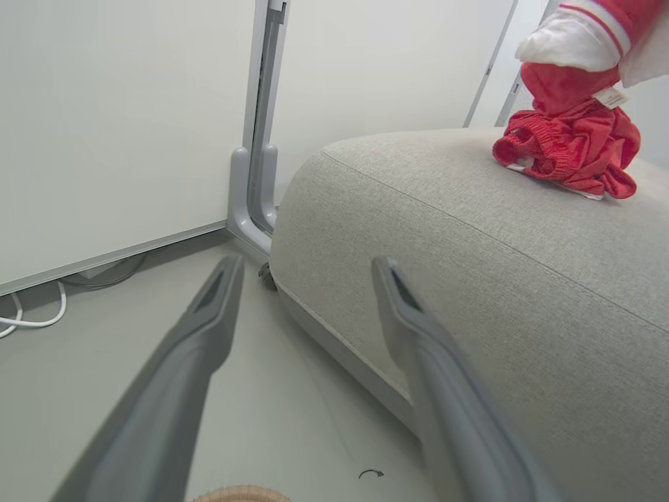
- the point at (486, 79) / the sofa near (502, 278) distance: 1353 millimeters
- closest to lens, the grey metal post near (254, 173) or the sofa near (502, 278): The sofa
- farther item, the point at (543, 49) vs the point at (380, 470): The point at (380, 470)
